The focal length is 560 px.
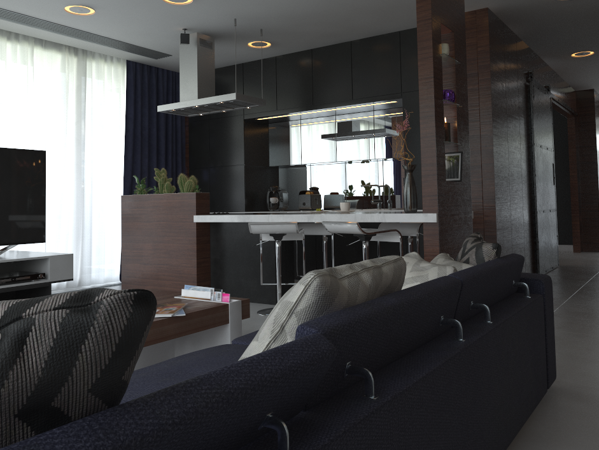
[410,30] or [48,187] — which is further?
[48,187]

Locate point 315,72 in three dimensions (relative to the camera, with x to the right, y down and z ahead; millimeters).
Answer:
(174, -1672, 6052)

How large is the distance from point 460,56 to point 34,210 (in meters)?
3.43

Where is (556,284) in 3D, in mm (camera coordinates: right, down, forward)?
(2523, 581, 5551)

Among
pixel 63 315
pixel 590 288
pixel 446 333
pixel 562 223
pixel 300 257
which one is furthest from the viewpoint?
pixel 562 223

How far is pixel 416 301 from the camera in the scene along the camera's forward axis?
1457mm

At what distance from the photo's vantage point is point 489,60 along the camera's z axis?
15.9 feet

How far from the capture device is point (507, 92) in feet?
17.4

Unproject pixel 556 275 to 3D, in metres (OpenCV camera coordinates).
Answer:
(2.83, 0.55, 6.24)

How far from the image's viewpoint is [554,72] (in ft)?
24.1

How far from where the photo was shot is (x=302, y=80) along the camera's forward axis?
615cm

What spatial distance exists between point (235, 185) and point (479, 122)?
9.94 ft

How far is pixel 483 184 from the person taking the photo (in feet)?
16.2

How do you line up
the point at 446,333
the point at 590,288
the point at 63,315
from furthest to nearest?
the point at 590,288 → the point at 446,333 → the point at 63,315

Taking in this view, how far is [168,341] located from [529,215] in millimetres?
4305

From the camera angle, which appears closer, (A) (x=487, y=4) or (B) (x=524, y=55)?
(A) (x=487, y=4)

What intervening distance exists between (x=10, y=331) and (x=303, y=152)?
20.4ft

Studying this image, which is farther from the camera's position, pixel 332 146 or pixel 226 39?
pixel 332 146

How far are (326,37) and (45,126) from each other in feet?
9.88

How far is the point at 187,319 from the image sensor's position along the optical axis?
2.69m

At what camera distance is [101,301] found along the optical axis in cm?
67

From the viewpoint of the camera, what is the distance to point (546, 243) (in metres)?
6.41

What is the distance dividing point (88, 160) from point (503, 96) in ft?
14.3
